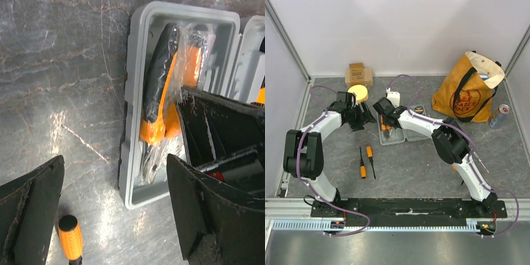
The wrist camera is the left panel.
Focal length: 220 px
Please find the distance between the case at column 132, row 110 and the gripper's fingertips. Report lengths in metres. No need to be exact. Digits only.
0.06
